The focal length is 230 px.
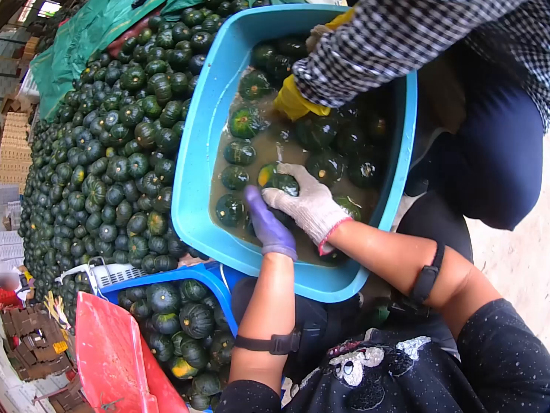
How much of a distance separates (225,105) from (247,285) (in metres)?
0.440

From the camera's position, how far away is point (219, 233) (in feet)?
1.814

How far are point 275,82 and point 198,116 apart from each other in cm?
21.4

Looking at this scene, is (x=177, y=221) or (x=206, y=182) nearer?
(x=177, y=221)

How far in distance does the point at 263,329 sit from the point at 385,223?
259mm

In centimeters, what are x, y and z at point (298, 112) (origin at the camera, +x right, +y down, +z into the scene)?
(5.4, -21.0, 48.1)

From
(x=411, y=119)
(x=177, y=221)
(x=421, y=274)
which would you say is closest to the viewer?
(x=421, y=274)

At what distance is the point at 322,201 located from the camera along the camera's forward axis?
1.134ft

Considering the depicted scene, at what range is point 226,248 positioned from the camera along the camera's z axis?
494 mm

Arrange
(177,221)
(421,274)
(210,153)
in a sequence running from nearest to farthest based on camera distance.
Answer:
1. (421,274)
2. (177,221)
3. (210,153)

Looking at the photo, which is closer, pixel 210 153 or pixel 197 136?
pixel 197 136

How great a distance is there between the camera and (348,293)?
37.9 cm

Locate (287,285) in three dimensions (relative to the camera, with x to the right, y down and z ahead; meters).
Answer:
(0.022, 0.133, 0.368)

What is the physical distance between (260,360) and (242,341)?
46mm

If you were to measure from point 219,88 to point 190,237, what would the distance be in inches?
14.68

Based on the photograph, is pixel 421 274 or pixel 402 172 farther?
pixel 402 172

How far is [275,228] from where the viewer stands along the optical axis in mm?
374

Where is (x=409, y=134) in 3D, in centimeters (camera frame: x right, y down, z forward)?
(22.8, -11.9, 32.3)

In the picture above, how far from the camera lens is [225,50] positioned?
45.9 centimetres

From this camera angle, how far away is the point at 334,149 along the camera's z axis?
469 millimetres

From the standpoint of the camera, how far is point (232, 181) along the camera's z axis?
56.5 centimetres

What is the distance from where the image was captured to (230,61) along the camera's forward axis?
0.492m

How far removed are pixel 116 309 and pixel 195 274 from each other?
26.4 cm
